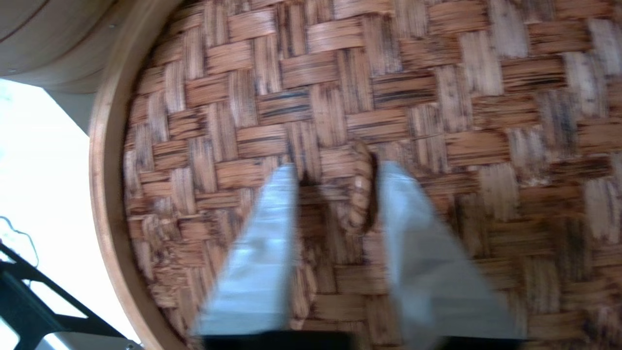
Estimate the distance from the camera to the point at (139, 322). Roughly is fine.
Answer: 7 inches
